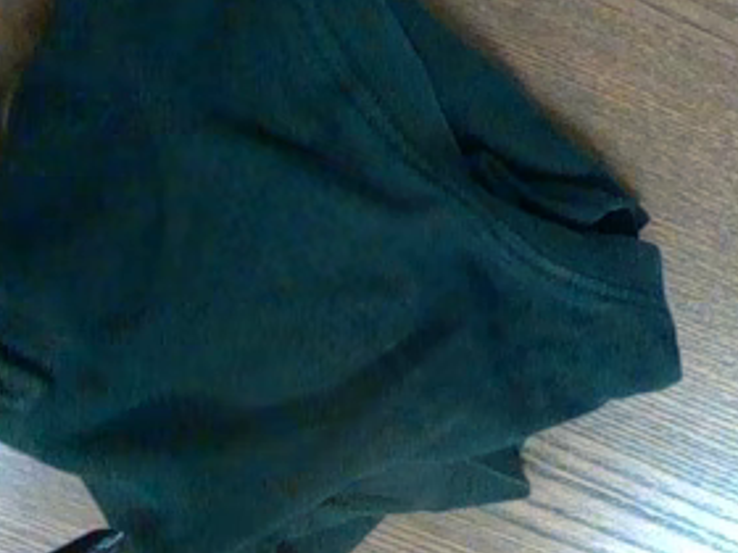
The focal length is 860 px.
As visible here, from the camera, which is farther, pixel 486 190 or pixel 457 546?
pixel 457 546

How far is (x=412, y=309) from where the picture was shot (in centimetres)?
26.6

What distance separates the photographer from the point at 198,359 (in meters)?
0.277

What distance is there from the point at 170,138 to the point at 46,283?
0.057 metres

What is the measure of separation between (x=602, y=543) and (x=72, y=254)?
0.190m

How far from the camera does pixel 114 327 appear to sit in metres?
0.280

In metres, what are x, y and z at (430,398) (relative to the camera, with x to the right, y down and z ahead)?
(0.020, 0.038, 0.265)

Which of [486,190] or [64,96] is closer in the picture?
[486,190]

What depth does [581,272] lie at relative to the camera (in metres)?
0.252

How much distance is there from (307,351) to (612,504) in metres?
0.110

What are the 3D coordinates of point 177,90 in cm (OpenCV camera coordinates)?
(-5.5, -5.6, 27.2)

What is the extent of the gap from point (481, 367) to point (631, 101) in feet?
0.309

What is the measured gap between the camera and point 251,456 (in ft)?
0.901

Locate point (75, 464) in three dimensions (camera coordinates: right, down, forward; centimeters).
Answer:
(-8.7, 5.7, 28.3)

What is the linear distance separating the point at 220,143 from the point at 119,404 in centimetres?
8.6

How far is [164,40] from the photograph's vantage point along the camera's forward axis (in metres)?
0.272

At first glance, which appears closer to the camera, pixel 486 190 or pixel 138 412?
pixel 486 190

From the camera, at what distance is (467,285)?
0.262 m

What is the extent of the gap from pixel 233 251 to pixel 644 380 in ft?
0.432

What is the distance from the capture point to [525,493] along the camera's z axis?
27.4cm

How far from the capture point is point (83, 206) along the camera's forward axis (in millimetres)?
280
